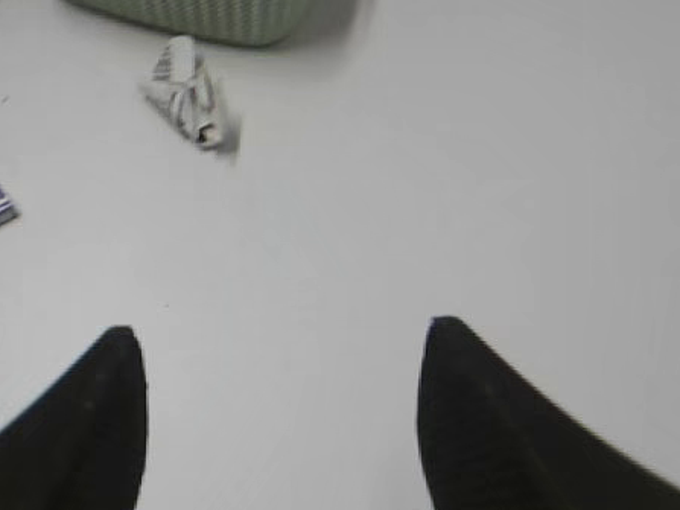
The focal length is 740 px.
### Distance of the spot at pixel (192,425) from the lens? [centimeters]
Its depth is about 35.3 centimeters.

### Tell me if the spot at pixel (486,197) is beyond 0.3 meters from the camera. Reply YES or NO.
YES.

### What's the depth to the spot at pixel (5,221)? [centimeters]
Estimated at 39.9 centimeters.

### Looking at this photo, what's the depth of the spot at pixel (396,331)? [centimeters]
Its depth is about 38.8 centimeters.

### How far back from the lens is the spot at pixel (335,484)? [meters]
0.346 meters from the camera.

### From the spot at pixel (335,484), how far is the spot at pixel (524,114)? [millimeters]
About 261 millimeters apart.

